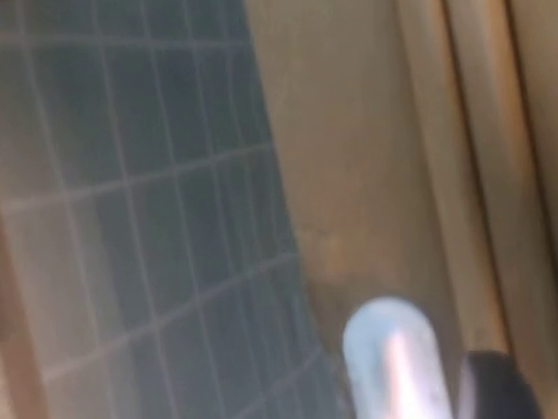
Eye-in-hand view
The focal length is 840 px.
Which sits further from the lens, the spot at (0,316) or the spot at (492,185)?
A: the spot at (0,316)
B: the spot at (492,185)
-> A: the spot at (0,316)
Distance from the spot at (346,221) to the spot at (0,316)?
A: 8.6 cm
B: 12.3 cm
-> A: 8.6 cm
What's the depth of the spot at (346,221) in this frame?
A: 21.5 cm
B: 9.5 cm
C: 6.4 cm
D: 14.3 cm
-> D: 14.3 cm
